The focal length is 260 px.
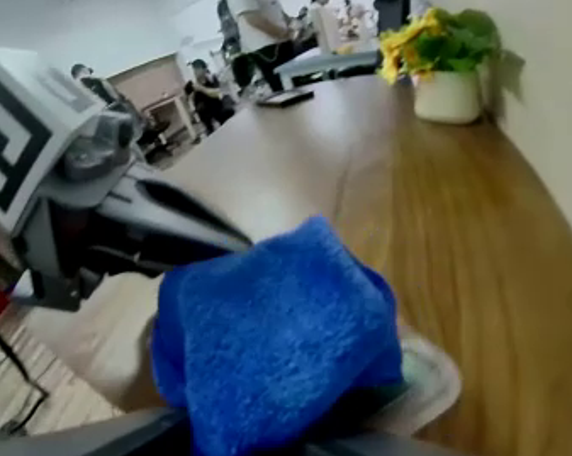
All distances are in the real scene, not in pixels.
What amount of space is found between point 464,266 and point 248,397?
0.18m

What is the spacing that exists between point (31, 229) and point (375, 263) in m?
0.23

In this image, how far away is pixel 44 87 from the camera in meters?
0.09

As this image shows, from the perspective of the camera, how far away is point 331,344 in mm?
78

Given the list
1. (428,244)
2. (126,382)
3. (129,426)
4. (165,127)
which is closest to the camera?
(129,426)

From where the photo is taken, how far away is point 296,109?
2.132ft

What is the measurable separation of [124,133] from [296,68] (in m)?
1.71

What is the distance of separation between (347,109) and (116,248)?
547 mm

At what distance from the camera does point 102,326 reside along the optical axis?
20.7 cm

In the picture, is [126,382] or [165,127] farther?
[165,127]

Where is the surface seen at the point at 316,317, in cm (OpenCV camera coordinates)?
(1.1, 3.0, 8.4)

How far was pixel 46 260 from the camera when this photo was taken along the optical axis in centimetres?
10.4

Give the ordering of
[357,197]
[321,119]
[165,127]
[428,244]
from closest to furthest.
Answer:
[428,244] → [357,197] → [321,119] → [165,127]

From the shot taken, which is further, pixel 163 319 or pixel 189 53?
pixel 189 53

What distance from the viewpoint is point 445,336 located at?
0.466ft

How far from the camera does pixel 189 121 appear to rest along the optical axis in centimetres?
397.3

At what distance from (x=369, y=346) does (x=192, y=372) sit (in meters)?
0.06

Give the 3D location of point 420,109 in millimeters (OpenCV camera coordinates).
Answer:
(226, -200, 415)

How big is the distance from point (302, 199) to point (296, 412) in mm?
249

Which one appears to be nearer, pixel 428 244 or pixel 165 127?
pixel 428 244

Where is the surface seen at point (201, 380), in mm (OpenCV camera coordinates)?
(-28, 53, 75)

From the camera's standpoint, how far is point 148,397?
141 mm

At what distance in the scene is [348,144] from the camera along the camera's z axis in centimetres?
39.5
